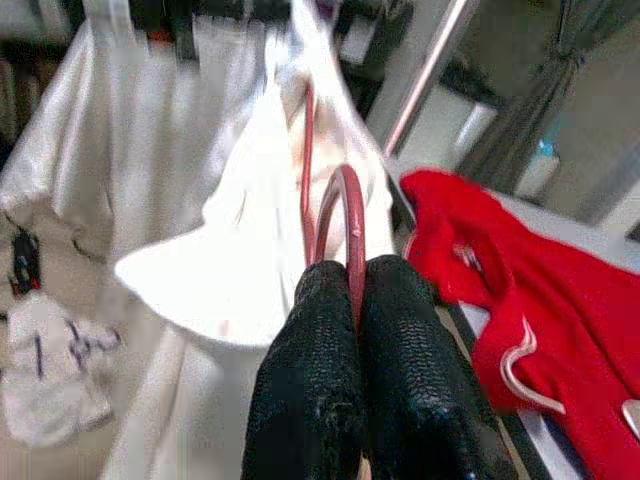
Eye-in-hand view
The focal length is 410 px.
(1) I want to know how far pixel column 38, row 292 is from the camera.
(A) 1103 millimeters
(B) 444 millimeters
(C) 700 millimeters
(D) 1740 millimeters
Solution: A
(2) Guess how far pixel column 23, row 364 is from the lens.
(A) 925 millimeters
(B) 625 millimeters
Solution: A
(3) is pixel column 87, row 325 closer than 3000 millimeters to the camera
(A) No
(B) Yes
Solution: B
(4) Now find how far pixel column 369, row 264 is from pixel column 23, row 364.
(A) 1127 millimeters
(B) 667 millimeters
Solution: A
